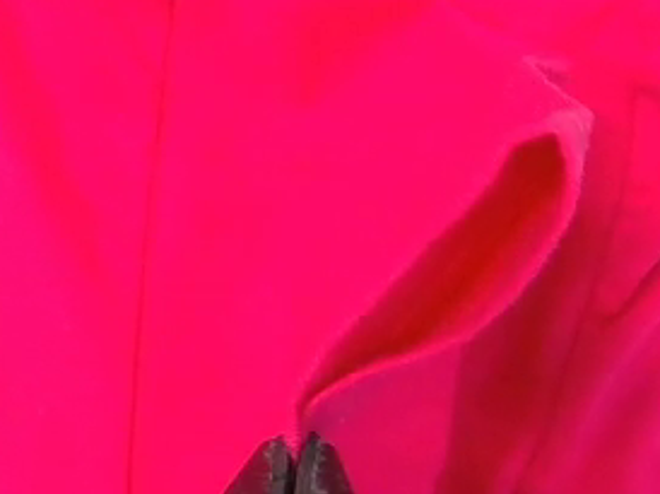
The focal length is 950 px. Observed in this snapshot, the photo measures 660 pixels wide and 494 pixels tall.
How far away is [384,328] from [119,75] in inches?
3.51

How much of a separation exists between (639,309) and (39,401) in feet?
0.471

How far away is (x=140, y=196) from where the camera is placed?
0.229 m

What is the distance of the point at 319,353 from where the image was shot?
0.219m

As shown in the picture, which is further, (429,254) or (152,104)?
(152,104)

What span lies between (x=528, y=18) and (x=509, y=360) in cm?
8.3

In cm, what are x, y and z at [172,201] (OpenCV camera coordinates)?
(-3.8, -1.0, 22.9)

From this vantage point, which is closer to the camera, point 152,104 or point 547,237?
point 547,237

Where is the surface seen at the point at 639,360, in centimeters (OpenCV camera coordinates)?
(7.4, 2.7, 22.5)

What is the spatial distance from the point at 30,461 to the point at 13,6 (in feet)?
0.356

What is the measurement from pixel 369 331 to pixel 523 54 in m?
0.079

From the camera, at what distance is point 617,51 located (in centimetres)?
23.3

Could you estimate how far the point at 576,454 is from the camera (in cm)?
22.1

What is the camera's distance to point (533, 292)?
22.6 cm

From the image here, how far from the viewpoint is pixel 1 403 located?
22.0 cm

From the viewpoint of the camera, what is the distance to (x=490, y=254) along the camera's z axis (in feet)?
0.679

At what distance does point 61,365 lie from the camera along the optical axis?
22.1cm

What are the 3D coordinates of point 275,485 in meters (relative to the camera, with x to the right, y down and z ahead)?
(-0.007, 0.031, 0.120)

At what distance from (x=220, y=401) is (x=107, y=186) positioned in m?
0.058

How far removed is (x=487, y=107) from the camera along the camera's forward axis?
22.6 centimetres

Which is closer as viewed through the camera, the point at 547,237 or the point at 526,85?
the point at 547,237
